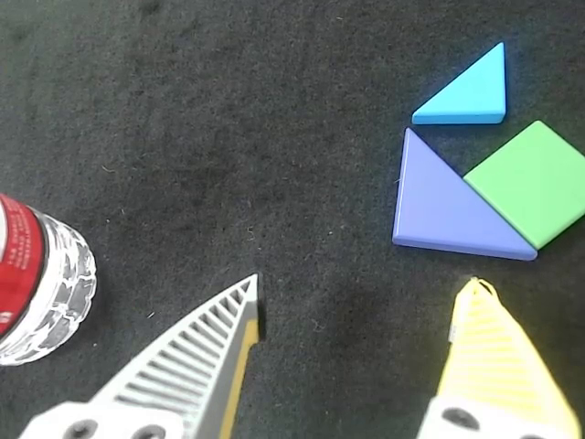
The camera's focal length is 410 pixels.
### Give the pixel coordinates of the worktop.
<228, 138>

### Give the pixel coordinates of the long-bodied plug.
I'd need a view that shows the long-bodied plug, and this one doesn't.

